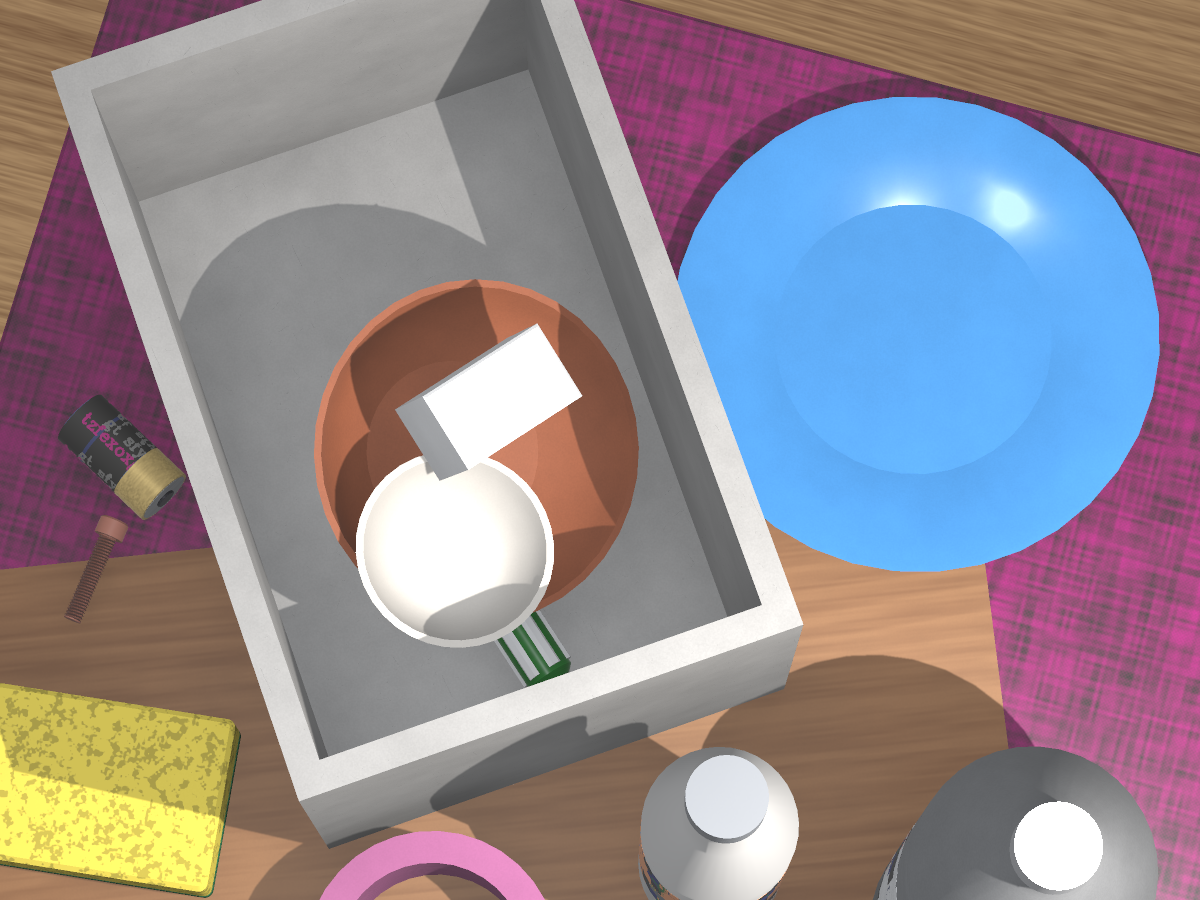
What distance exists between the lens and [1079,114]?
96.86 inches

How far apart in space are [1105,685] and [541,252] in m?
0.30

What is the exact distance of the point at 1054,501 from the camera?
5.617ft

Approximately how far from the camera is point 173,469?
1710mm

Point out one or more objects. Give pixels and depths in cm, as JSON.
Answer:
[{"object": "bolt", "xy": [95, 564], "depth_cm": 171.3}, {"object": "bottle", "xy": [1026, 835], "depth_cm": 138.8}]

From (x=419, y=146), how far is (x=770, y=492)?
0.21 m

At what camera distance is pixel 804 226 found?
1.74 metres

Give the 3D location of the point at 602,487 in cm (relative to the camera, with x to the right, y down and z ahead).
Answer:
(0.1, 1.5, 169.6)

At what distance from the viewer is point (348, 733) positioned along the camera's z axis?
1.71 metres

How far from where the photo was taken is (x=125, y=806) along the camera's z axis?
1.67 m

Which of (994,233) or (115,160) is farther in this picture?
(994,233)

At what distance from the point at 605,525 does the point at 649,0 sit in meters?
0.84

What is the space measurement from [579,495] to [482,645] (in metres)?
0.07

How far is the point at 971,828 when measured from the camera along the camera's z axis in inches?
56.52

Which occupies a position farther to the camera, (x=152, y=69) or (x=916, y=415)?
(x=916, y=415)

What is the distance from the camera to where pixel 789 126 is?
1760 mm

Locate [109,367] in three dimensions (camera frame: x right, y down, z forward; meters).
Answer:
(-0.208, -0.035, 1.740)
